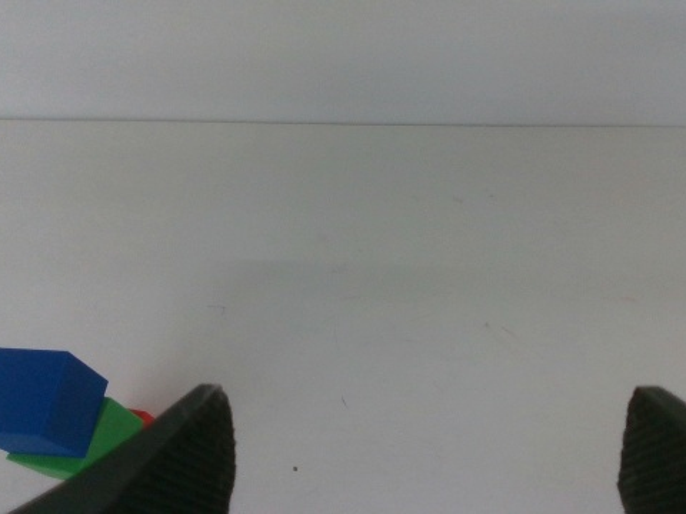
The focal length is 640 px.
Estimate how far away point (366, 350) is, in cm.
53.3
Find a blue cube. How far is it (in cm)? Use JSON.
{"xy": [33, 406], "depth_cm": 37.8}
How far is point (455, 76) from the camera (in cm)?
61.1
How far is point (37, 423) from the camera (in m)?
0.37
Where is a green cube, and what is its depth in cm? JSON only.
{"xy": [119, 423], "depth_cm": 42.7}
